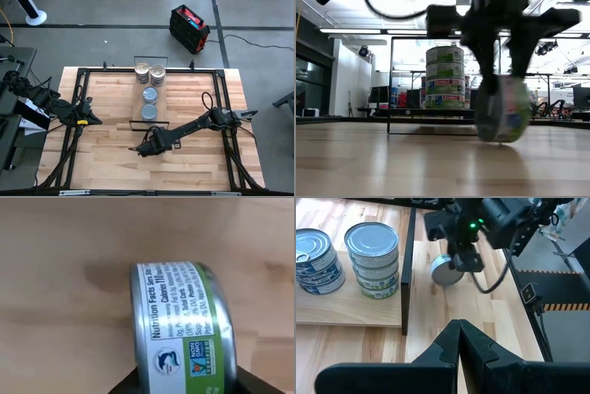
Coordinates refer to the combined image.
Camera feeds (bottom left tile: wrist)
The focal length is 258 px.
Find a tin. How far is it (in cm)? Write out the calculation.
Pixel: (180, 340)
Edges: (136, 357), (234, 348)
Apparent size = √((234 - 136)² + (357 - 348)²) = 98 px
Actual size ≈ 3.5 cm
Distance from the camera = focal length · actual size / apparent size = 258 · 3.5 / 98 = 9.2 cm
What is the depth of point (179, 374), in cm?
8.8
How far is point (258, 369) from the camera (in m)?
0.185
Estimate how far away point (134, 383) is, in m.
0.085
